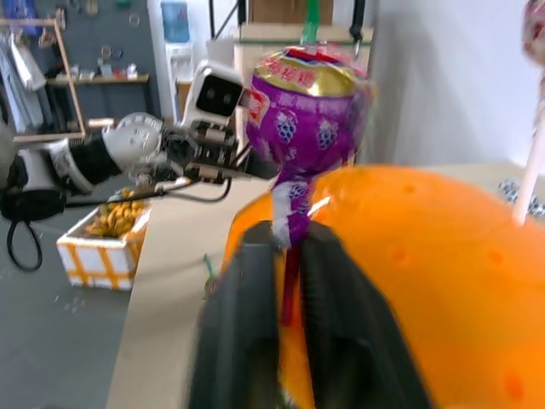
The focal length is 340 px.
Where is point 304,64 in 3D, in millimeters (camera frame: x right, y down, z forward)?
(11, -38, 92)

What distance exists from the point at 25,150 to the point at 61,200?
63 millimetres

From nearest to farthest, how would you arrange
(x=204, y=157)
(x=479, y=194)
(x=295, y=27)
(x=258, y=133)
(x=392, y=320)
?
(x=392, y=320) → (x=258, y=133) → (x=479, y=194) → (x=204, y=157) → (x=295, y=27)

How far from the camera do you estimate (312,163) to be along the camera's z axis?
3.56 inches

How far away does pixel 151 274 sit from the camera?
0.39 metres

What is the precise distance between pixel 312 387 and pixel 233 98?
0.923ft

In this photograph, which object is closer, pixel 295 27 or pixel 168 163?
pixel 168 163

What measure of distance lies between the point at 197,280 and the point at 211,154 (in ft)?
0.51

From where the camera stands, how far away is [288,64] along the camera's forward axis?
0.306ft

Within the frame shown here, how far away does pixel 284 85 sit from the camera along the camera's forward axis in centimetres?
8.9

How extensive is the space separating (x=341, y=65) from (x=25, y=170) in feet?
1.18

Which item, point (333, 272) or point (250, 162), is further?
point (250, 162)

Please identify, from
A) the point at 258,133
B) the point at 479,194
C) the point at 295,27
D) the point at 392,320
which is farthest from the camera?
the point at 295,27

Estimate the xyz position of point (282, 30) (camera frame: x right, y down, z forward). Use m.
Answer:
(0.046, -0.484, 0.931)

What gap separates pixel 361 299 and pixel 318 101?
0.164 feet

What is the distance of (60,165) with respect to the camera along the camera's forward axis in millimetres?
352

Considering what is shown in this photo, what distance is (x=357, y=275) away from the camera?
7.1 cm

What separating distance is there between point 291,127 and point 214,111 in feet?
0.81

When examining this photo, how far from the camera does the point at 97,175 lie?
1.204 feet

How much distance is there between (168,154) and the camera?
340mm

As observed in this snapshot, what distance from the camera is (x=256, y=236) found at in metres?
0.08

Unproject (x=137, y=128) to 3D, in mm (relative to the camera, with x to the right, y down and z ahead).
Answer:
(-139, -81, 362)

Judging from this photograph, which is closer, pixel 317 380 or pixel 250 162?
pixel 317 380
